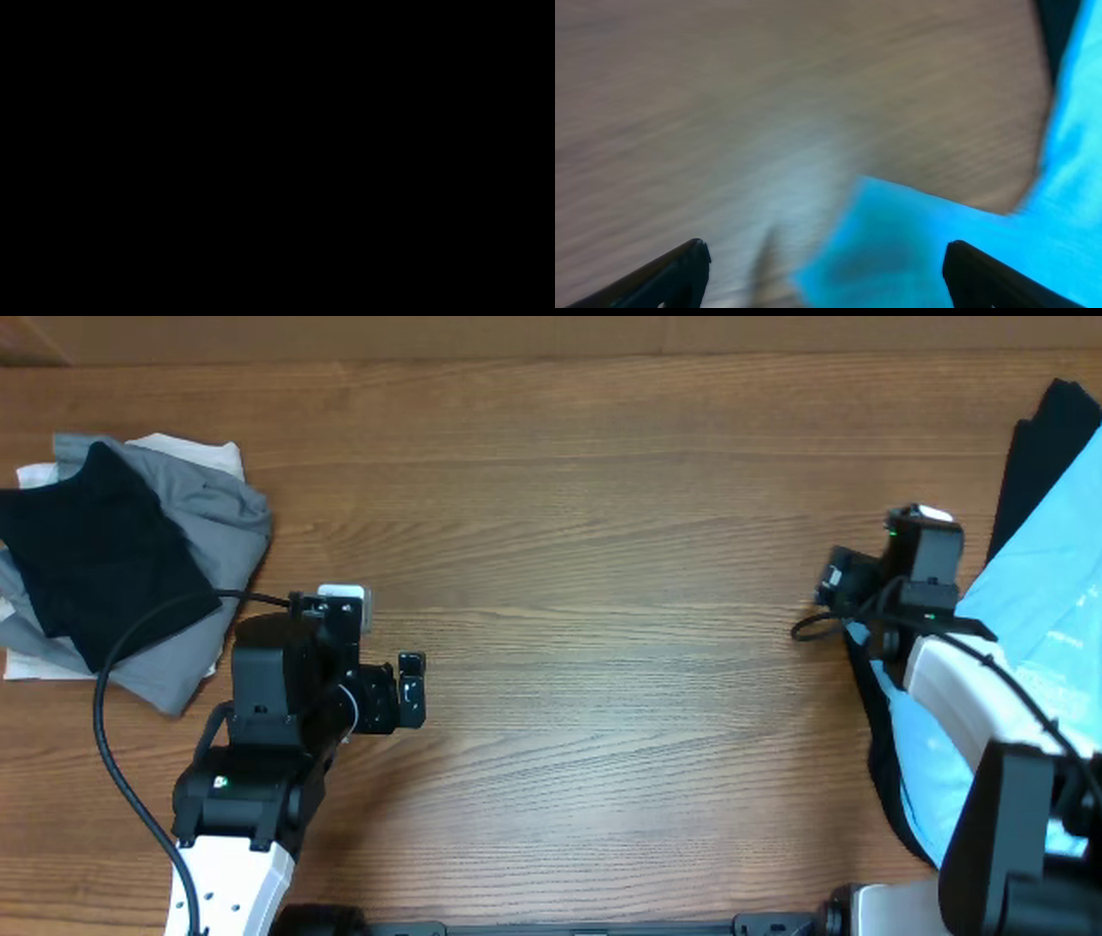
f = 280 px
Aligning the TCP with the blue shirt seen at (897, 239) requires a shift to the right.
